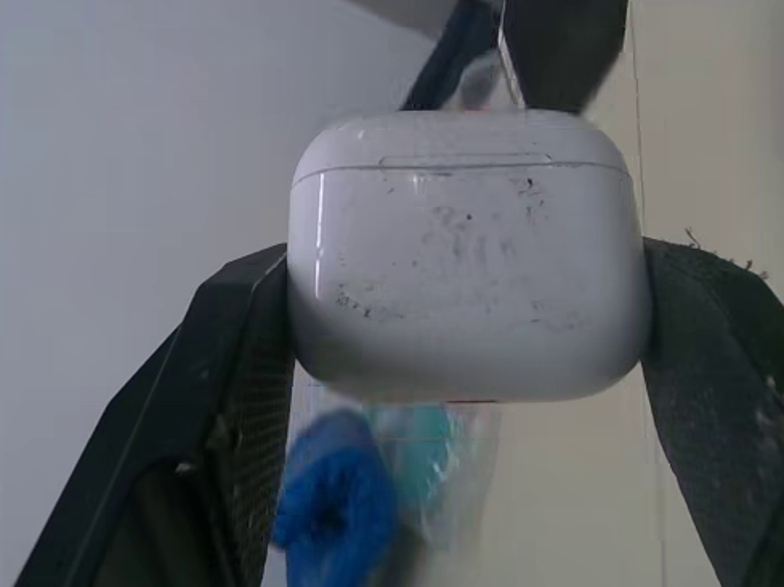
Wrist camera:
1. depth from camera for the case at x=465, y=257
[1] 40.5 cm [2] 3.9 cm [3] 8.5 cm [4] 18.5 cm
[3]
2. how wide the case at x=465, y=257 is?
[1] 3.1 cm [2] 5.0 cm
[2]
